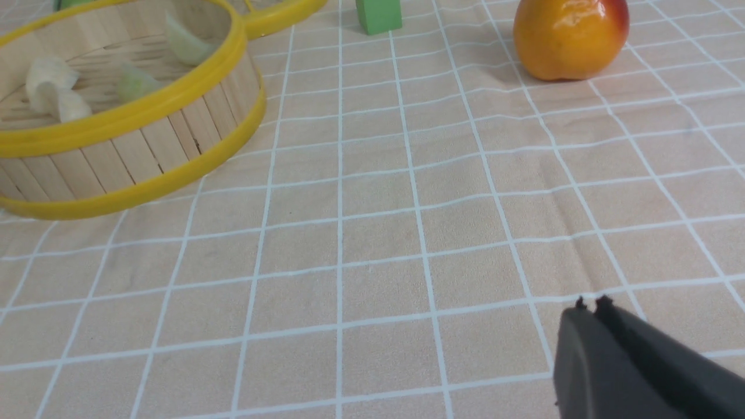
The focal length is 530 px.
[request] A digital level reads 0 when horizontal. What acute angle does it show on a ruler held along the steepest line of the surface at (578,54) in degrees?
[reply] about 84 degrees
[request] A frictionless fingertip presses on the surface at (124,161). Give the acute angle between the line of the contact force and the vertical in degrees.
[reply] about 90 degrees
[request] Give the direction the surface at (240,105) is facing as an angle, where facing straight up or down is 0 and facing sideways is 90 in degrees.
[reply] about 89 degrees
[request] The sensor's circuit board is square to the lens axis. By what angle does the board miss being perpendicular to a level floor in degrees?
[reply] about 43 degrees
